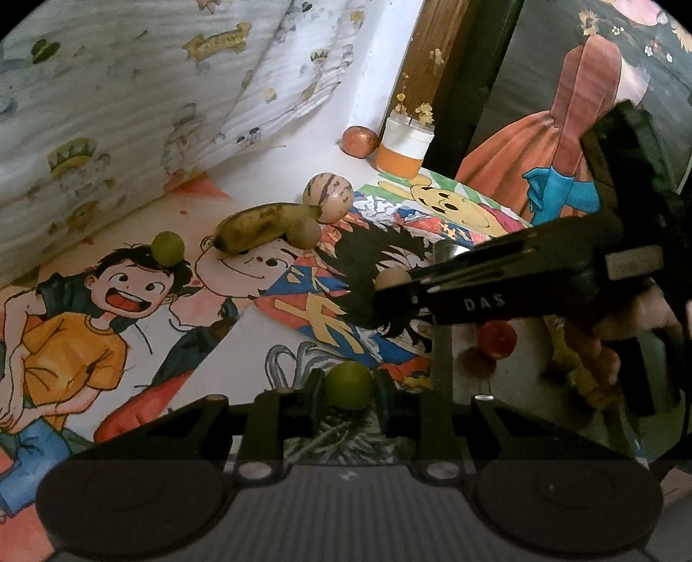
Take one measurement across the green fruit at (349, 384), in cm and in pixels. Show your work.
True span: about 2.5 cm
Edges: (349, 360), (349, 410)
Apparent span = 410 - 360 = 50 px
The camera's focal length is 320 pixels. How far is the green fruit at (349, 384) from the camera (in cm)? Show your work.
Distance from the camera = focal length * true span / apparent span = 320 * 2.5 / 50 = 16.0 cm
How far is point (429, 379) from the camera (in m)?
0.201
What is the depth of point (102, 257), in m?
0.187
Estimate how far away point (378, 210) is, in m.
0.382
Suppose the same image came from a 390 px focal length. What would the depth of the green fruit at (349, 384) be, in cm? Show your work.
Distance from the camera = focal length * true span / apparent span = 390 * 2.5 / 50 = 19.5 cm
